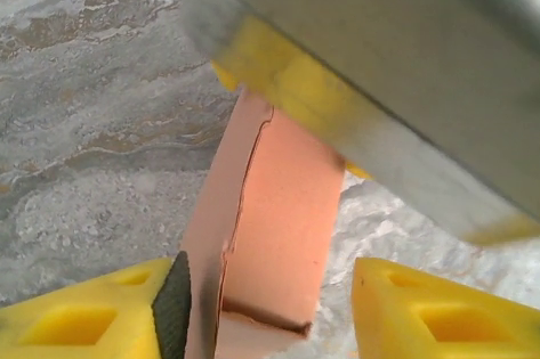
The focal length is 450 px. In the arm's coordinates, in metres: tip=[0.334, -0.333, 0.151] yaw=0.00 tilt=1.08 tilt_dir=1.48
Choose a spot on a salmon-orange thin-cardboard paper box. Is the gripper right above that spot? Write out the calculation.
Salmon-orange thin-cardboard paper box: at (257, 238)
Going straight down, the gripper lands at: (249, 314)
Error right in the image ≈ 0.002 m
Error up in the image ≈ 0.019 m
Image right, in the arm's axes = (cos(yaw), sin(yaw)) = (cos(0.00), sin(0.00)) = (1.000, 0.000)
Image up, in the arm's axes = (-sin(yaw), cos(yaw)) = (0.000, 1.000)
Move = error right × image right + error up × image up = 0.002 × (1.000, 0.000) + 0.019 × (0.000, 1.000) = (0.002, 0.019) m
Target = tip + move = (0.334, -0.333) + (0.002, 0.019) = (0.336, -0.314) m
Distance to move = √(0.002² + 0.019²) = 0.019 m
Lined up (within 0.02 m)? 0.019 < 0.02, so yes
